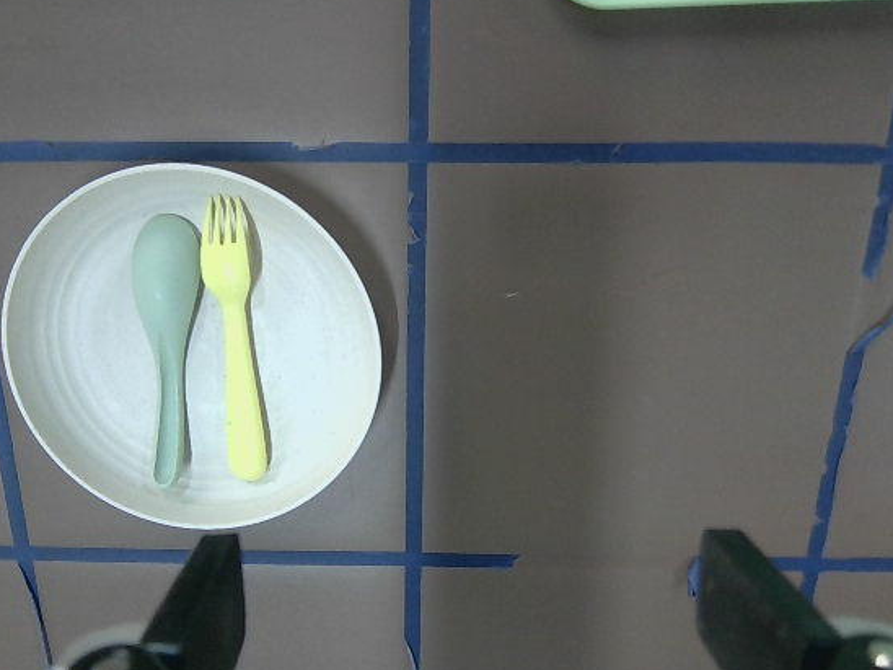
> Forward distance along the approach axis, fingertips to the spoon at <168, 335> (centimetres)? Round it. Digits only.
25
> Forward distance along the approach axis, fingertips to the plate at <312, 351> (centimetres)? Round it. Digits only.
26
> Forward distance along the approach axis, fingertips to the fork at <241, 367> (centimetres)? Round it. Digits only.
25
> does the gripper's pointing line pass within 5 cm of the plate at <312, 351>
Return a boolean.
false
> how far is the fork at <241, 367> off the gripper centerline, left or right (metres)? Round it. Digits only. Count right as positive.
-0.11
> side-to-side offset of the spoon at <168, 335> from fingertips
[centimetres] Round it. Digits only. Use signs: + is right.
-15
